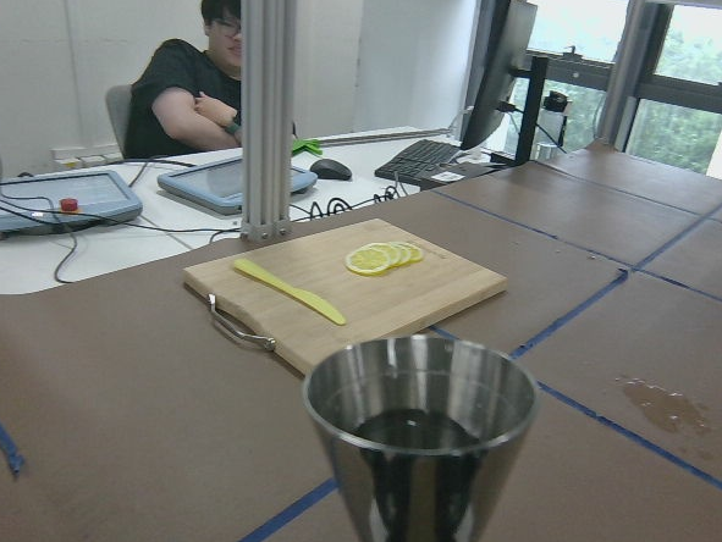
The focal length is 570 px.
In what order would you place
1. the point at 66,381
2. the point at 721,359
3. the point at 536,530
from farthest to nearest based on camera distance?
the point at 721,359 > the point at 66,381 > the point at 536,530

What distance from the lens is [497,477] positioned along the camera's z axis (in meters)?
0.23

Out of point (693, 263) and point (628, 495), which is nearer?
point (628, 495)

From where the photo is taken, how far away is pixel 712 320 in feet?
2.38

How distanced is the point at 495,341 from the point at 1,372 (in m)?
0.48

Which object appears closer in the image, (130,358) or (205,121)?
(130,358)

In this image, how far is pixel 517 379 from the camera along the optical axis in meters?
0.24

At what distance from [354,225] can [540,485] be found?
0.48 meters

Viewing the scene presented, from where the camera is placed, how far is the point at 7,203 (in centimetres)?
99.0

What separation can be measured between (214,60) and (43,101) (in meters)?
0.95

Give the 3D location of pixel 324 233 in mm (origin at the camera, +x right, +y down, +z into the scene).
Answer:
(-51, -52, 790)

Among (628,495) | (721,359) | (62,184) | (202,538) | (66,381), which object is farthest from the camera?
(62,184)

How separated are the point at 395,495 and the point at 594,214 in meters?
0.96

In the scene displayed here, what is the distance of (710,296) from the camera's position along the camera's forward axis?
79.2 centimetres

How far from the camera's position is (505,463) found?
0.23 m

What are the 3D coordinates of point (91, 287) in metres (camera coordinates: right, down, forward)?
(-0.300, 0.018, 0.637)

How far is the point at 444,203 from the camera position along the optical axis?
1.03 m

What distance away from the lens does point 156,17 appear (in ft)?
8.17

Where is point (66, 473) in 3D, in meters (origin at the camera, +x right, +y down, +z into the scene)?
(-0.210, 0.145, 0.408)

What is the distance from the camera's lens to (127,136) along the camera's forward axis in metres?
1.68

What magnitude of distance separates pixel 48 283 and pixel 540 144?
123.9cm

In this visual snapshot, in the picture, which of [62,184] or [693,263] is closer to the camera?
[693,263]

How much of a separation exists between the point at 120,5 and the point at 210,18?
89.5 centimetres
